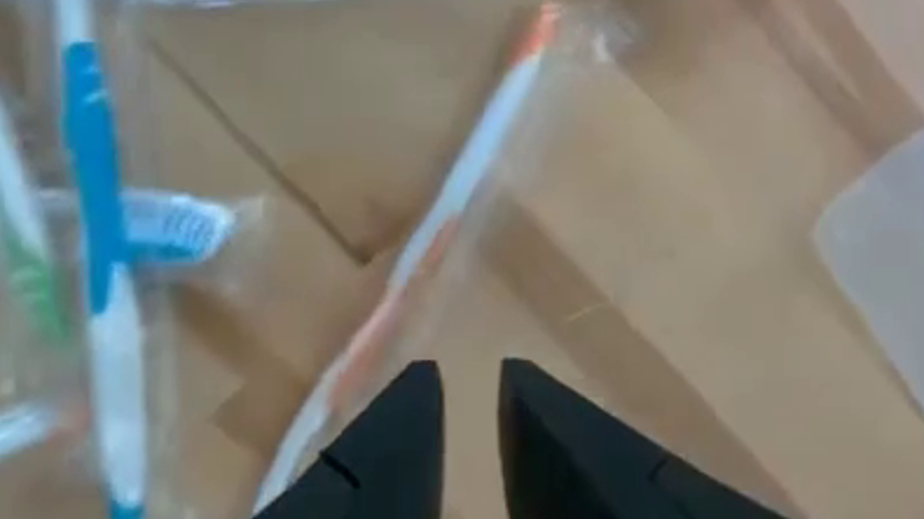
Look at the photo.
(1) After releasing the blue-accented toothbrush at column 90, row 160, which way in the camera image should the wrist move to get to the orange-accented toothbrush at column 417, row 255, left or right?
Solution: right
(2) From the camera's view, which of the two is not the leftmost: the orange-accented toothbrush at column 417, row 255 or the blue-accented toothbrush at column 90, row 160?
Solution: the orange-accented toothbrush
